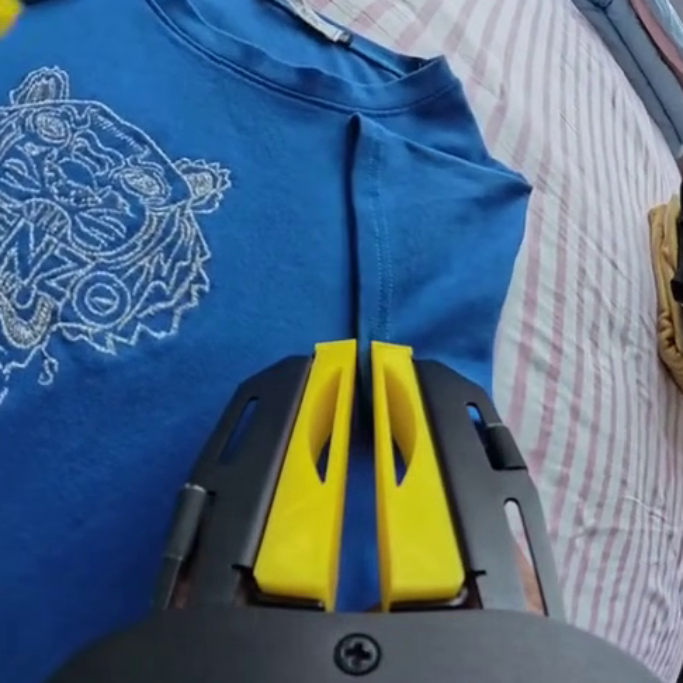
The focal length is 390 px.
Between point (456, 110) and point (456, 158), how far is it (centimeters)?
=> 4.2 cm
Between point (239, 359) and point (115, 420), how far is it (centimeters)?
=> 5.2 cm
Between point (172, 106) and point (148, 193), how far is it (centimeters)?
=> 5.0 cm
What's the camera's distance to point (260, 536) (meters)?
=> 0.066 m
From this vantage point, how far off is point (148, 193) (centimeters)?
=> 14.2 cm
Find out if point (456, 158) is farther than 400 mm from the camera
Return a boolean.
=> False
